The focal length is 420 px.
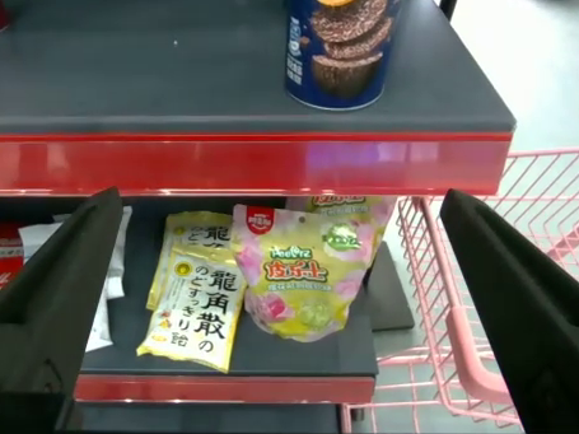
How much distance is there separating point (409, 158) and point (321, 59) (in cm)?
8.0

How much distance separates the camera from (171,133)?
250 mm

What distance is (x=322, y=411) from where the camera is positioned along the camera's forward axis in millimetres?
910

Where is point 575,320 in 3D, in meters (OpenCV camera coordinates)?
(0.056, 0.020, 0.089)

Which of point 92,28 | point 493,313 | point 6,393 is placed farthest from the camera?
point 92,28

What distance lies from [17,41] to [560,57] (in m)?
2.731

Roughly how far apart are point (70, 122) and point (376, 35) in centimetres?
18.8

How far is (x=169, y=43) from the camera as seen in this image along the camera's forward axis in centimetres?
32.7

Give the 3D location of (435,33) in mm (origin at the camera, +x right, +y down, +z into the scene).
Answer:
(113, -143, 339)

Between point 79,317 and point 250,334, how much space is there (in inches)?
20.99

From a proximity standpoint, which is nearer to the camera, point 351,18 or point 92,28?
point 351,18

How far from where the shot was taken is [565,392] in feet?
0.263

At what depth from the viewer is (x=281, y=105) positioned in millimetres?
265

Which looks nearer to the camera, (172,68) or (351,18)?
(351,18)

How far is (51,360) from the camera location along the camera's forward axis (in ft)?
0.250

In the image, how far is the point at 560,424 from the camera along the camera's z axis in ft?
0.266

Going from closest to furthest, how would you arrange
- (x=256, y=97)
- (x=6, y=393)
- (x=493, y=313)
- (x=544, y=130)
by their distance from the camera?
(x=6, y=393), (x=493, y=313), (x=256, y=97), (x=544, y=130)

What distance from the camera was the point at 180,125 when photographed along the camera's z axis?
9.88 inches

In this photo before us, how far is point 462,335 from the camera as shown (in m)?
0.394

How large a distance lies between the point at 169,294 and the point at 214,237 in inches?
5.04

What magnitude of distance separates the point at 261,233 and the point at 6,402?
0.457 meters

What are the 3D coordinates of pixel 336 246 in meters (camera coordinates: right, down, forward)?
(0.054, 0.035, 0.502)

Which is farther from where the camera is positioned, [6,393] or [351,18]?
[351,18]
